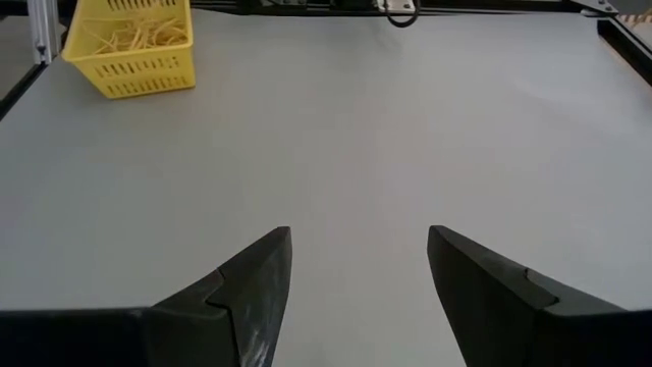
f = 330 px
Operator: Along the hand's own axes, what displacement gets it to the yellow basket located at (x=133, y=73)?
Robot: left: 0.203 m; up: 0.045 m; forward: 0.242 m
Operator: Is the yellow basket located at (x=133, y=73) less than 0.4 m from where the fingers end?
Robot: yes
